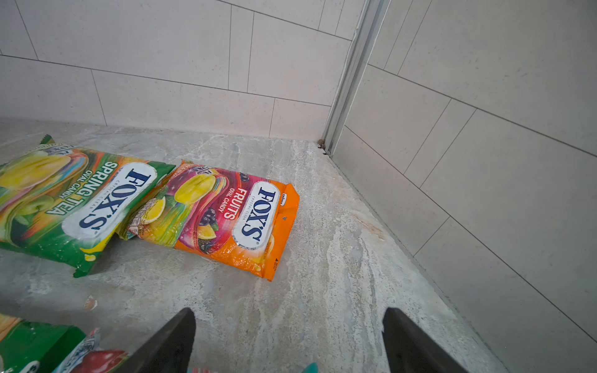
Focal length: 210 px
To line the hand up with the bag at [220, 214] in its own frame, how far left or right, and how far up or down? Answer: You'd move 69 mm left and 25 mm down.
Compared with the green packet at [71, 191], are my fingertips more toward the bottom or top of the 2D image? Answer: The fingertips are closer to the bottom edge than the green packet at [71, 191].
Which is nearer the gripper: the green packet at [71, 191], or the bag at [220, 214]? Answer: The bag is the nearer one.
